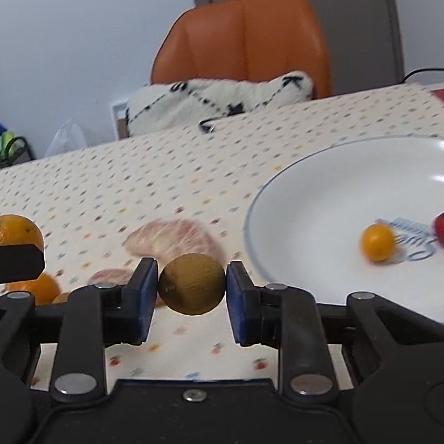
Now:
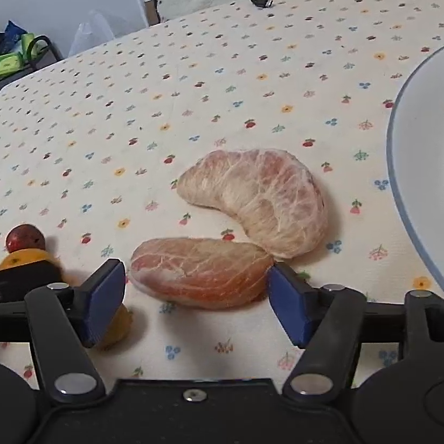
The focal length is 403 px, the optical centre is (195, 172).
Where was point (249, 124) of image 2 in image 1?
[179, 210]
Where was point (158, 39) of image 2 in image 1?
[125, 150]
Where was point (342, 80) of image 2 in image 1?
[248, 183]
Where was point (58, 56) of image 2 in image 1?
[33, 157]
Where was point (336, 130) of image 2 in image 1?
[235, 214]
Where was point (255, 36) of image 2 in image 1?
[196, 153]
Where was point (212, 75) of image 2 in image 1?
[160, 178]
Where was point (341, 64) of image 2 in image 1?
[250, 174]
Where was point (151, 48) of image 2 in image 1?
[119, 157]
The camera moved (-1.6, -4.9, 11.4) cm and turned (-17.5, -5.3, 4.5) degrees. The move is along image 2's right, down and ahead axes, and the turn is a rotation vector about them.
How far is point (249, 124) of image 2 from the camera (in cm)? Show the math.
Match in image 1: (179, 210)
Lens distortion: small
With the camera's turn undone = (179, 210) rotated by (17.5, 5.3, -4.5) degrees = (215, 85)
Shift in y = 85 - 124 = -39 px
Pixels from centre = 85 - 172 = -87 px
Depth = (focal length · move down - pixels from centre · move ahead) / shift = (403 · (-4.9) - (-87) · 11.4) / (-39) = (-1974.7 - (-991.8)) / (-39) = -982.9 / (-39) = 25.2 cm
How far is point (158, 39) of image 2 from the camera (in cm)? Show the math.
Match in image 1: (125, 150)
Lens distortion: too large to triangulate
Estimated depth ≈ 43.5 cm
